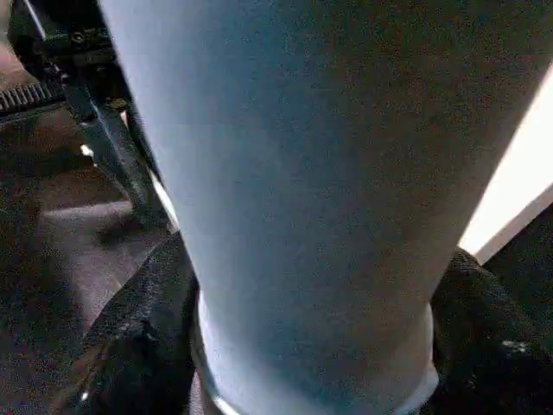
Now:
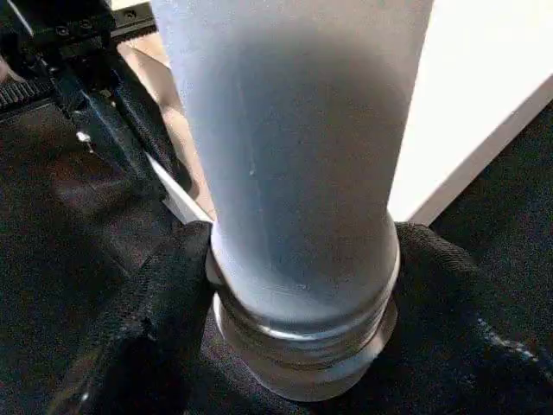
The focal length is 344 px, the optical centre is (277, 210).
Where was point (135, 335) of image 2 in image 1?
on the gripper
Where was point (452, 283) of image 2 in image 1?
on the gripper
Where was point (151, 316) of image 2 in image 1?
on the gripper
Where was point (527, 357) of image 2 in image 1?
on the gripper
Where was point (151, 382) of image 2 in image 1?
on the gripper
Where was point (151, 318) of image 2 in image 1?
on the gripper
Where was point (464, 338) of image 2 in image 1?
on the gripper
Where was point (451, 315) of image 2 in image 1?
on the gripper
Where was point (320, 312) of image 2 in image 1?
out of view
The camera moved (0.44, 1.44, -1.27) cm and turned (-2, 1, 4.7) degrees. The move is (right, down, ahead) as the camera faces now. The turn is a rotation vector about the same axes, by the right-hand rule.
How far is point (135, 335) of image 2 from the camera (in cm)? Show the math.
Match in image 1: it moves with the camera, so can't triangulate
Depth by eye ≈ 5.8 cm
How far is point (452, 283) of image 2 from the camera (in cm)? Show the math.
Match in image 1: it moves with the camera, so can't triangulate
Depth by eye ≈ 7.0 cm
